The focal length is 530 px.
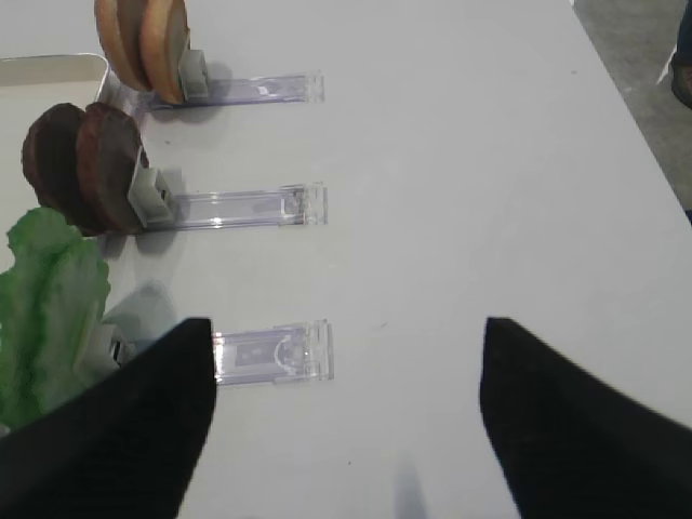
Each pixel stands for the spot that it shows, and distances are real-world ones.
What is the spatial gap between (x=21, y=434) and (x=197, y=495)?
0.252 metres

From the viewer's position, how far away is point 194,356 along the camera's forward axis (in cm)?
10.6

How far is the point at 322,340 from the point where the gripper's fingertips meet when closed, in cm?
23.0

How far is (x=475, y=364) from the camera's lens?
33.4cm

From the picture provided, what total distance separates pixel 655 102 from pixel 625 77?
141 mm

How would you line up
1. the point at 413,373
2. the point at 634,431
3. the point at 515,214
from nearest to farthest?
the point at 634,431
the point at 413,373
the point at 515,214

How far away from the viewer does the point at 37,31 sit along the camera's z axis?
574mm

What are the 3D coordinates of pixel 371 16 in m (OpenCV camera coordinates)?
(0.024, -0.246, 0.578)

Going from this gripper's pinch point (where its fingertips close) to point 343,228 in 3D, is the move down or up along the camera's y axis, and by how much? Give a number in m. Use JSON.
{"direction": "up", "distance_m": 0.036}

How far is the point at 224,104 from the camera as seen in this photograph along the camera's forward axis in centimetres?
49.6

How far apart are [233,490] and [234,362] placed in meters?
0.076

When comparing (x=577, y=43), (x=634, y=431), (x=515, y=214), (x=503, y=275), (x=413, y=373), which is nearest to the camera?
(x=634, y=431)

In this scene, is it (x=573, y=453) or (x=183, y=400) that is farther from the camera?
(x=183, y=400)

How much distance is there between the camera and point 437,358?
33.8 centimetres

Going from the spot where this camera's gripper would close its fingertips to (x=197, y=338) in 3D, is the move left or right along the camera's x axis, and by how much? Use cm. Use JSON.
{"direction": "left", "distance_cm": 3.0}

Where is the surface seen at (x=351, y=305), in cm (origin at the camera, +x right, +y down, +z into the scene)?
(0.2, 4.3, 36.3)

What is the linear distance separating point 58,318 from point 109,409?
0.720 feet

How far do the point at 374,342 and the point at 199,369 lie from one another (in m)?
0.244

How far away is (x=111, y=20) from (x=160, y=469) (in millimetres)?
401

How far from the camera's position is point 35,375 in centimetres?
25.1

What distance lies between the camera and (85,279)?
0.306 m

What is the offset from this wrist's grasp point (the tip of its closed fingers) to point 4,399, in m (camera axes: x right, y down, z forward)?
(-0.153, 0.045, 0.115)

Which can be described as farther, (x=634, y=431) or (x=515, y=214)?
(x=515, y=214)

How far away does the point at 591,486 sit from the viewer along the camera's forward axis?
7.2cm

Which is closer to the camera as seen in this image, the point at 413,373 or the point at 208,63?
the point at 413,373

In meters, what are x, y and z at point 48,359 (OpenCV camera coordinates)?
(-0.147, 0.057, 0.260)

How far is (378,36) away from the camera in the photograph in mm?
555
